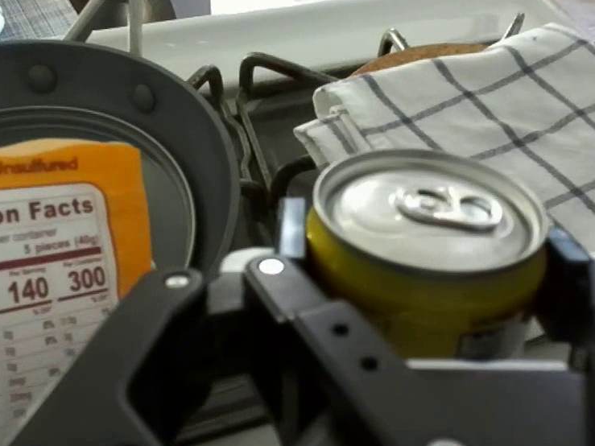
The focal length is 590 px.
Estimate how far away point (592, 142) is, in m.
0.290
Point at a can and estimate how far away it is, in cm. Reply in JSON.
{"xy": [426, 226], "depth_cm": 14.0}
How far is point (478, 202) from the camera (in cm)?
15.0
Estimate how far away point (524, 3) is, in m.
0.474
